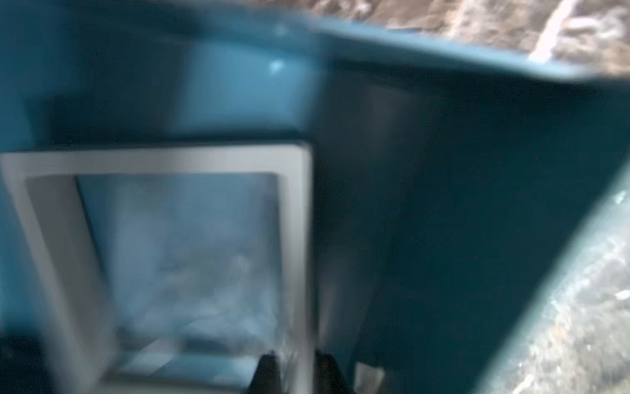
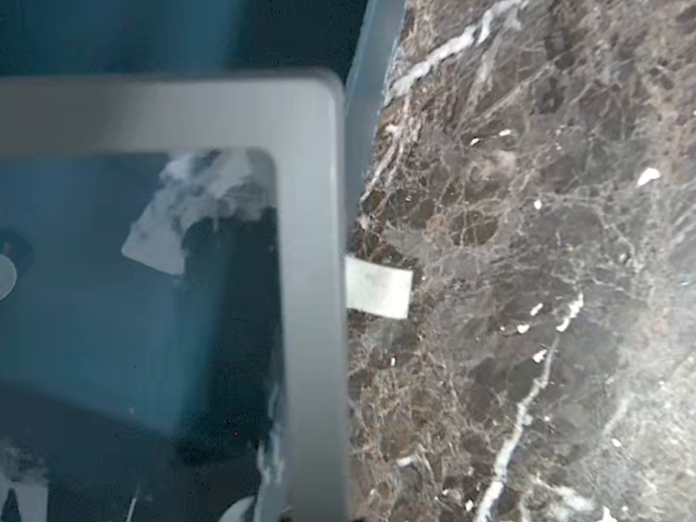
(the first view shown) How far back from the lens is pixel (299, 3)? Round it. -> 0.15 meters
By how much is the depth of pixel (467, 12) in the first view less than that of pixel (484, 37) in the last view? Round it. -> 0.09 meters
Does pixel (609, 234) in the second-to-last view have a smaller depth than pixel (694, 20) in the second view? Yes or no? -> Yes
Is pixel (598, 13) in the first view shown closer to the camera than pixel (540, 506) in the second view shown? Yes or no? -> Yes
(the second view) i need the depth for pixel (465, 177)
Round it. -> 0.25 meters
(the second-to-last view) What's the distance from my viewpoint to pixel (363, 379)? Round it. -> 0.14 meters
